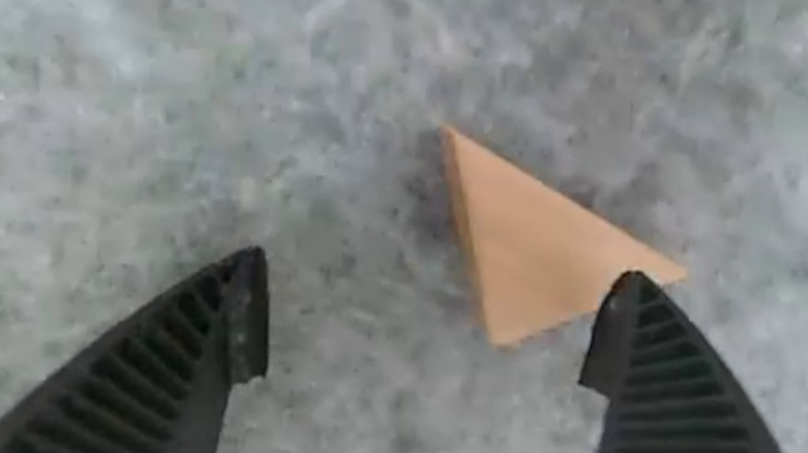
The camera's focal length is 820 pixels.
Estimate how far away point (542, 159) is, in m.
0.130
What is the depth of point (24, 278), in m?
0.115
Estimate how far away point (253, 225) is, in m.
0.121
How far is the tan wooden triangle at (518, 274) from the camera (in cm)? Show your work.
Physical span ≈ 2.4 cm
Edge pixels: (486, 329), (565, 198)
Apparent span = √((565 - 486)² + (329 - 198)²) = 153 px
Distance from the camera = focal length × physical span / apparent span = 820 × 2.4 / 153 = 12.9 cm
